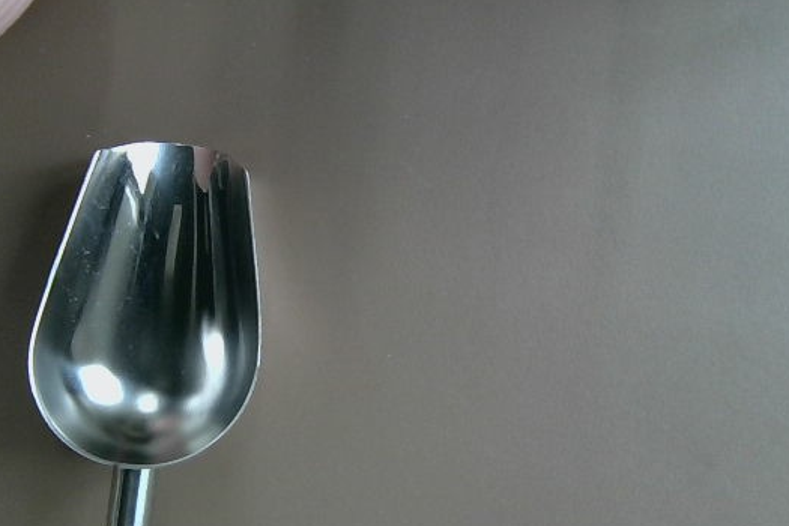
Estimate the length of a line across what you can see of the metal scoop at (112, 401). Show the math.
Real size ≈ 8.6 cm
Edge pixels: (29, 375), (221, 436)
Apparent size = √((221 - 29)² + (436 - 375)²) = 201 px
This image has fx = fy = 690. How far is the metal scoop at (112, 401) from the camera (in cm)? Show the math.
Distance from the camera = focal length · real size / apparent size = 690 · 8.6 / 201 = 29.5 cm
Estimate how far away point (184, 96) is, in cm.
33.3
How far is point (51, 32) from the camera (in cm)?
33.0
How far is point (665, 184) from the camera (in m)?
0.34
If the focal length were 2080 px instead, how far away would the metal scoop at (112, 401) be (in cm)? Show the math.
Distance from the camera = focal length · real size / apparent size = 2080 · 8.6 / 201 = 89.0 cm
